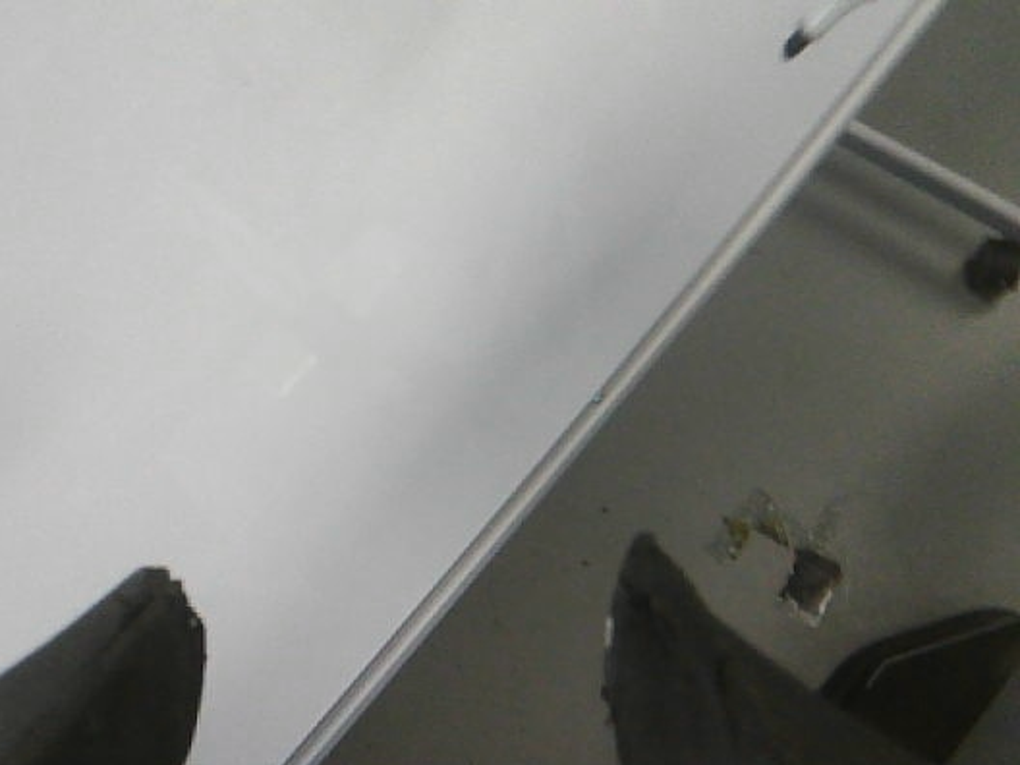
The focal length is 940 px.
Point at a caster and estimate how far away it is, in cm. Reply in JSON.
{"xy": [991, 261], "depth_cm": 115.0}
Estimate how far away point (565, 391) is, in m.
0.461
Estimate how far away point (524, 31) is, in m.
0.376
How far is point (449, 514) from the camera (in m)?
0.448
